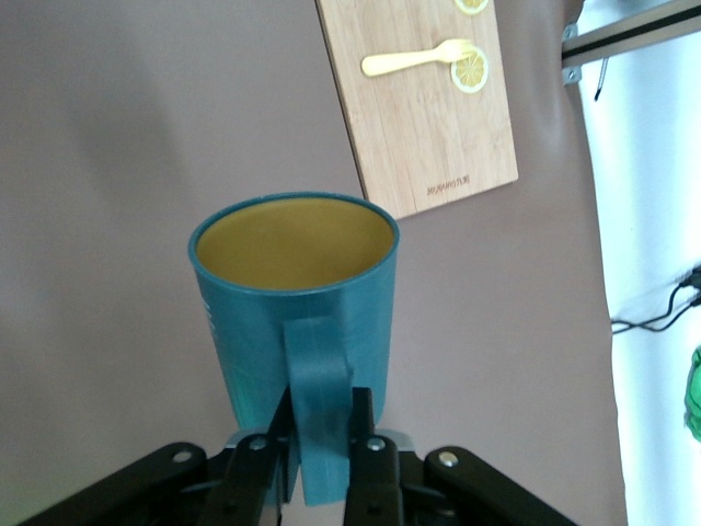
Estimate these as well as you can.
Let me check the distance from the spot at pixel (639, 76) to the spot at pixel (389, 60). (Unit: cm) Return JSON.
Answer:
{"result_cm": 46.5}
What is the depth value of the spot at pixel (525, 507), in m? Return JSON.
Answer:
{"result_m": 0.092}
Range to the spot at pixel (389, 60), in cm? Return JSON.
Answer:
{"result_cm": 53.2}
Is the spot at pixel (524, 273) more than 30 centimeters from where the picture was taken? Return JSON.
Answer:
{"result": true}
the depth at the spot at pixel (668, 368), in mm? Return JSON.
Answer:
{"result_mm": 870}
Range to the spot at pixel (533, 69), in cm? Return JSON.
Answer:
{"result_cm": 60.9}
